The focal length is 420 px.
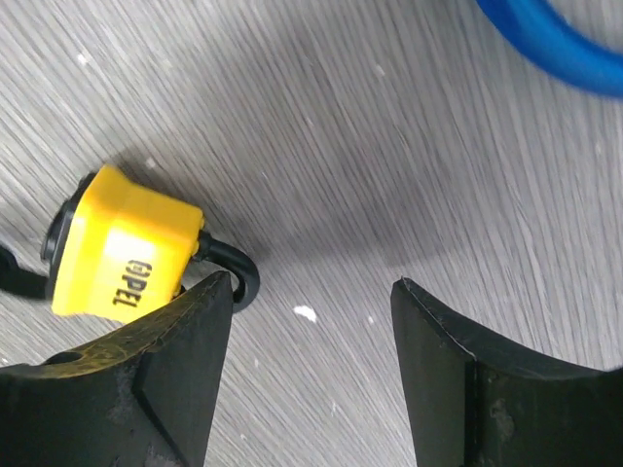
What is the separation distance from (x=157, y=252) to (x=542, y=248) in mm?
138

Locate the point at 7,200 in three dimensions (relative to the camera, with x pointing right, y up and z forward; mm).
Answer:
(-105, 11, 146)

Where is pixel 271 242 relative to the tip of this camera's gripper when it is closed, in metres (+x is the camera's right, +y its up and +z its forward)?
(-0.015, 0.014, 0.006)

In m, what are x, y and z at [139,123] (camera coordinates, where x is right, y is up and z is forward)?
(-0.053, 0.034, 0.131)

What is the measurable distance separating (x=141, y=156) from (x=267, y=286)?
66 mm

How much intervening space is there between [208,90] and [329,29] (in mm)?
40

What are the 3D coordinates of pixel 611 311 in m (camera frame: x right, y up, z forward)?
(0.128, -0.034, 0.176)

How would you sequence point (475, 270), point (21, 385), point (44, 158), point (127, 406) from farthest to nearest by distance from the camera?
point (475, 270), point (44, 158), point (127, 406), point (21, 385)

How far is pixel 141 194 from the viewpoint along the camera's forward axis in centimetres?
12.9

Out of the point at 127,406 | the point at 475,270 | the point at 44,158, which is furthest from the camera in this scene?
the point at 475,270

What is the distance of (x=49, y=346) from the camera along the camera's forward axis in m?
0.18

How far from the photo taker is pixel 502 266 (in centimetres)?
16.2

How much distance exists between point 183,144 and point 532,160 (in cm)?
11.5

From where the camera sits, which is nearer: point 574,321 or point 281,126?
point 281,126

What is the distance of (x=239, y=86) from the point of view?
4.95 inches

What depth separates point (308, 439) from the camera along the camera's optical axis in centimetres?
22.2

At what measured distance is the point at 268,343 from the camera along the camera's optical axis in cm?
18.4

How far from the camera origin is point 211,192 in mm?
144

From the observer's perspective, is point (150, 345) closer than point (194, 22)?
Yes

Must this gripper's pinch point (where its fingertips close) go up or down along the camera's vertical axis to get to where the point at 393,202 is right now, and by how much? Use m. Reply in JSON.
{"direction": "up", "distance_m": 0.028}

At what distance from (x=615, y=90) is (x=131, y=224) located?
14.3cm

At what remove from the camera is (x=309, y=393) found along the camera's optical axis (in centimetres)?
20.2

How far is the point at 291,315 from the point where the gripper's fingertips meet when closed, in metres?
0.03

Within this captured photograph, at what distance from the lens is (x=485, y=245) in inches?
6.18

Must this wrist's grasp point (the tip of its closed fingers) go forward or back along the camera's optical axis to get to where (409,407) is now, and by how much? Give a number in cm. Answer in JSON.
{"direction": "back", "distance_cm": 3.3}

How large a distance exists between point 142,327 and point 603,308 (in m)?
0.18

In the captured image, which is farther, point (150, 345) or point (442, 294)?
point (442, 294)
